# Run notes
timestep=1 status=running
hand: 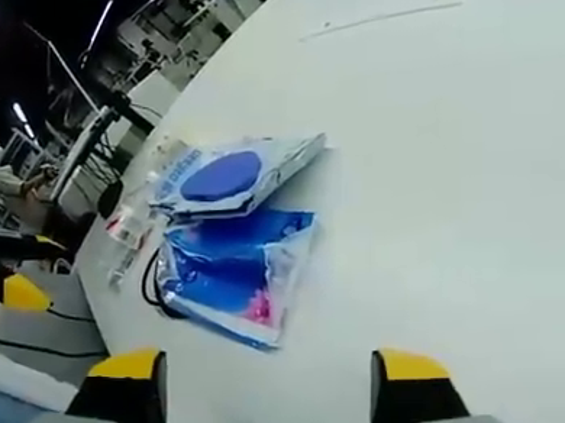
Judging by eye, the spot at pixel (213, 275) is 23.9 cm from the camera.
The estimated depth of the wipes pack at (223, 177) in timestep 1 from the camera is 29.4 cm.
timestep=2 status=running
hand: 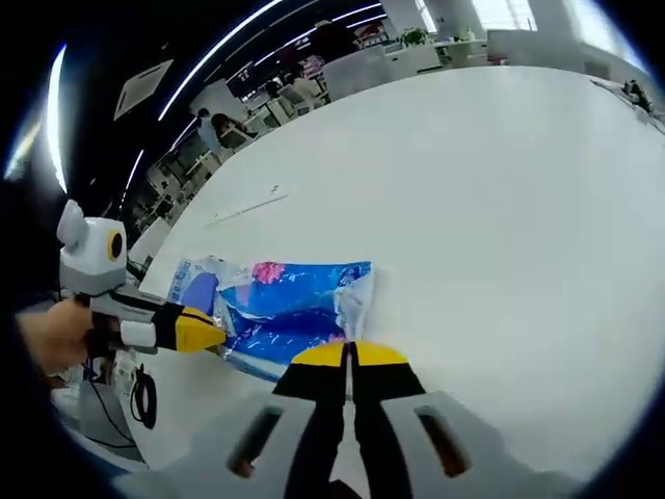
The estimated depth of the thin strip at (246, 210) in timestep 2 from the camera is 37.7 cm.
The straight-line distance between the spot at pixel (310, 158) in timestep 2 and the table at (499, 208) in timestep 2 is 33.8 cm.
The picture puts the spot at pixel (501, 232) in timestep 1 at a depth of 14.2 cm.
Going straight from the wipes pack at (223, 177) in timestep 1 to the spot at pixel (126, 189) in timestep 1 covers 44.5 cm.
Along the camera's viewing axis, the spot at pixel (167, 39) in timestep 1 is 433.6 cm out.
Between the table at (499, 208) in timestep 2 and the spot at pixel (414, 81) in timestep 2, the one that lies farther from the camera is the spot at pixel (414, 81) in timestep 2.
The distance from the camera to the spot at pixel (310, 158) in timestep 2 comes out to 39.2 cm.
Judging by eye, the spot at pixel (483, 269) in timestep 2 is 13.1 cm from the camera.
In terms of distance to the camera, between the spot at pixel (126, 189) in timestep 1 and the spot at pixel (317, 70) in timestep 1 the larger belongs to the spot at pixel (126, 189) in timestep 1.
